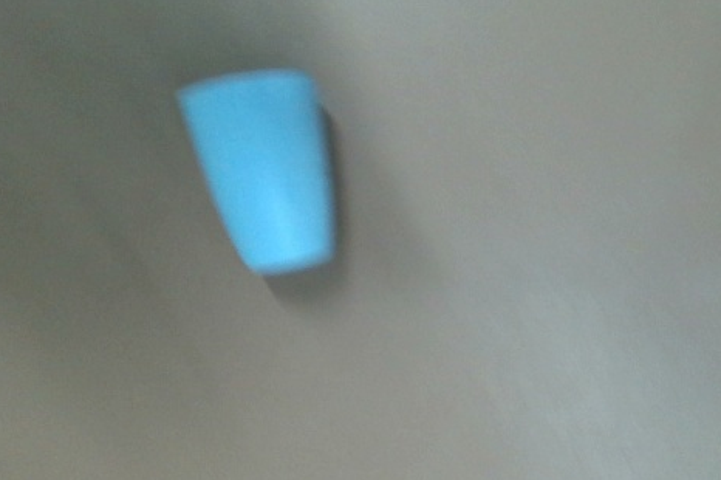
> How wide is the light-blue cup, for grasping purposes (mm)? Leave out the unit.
69
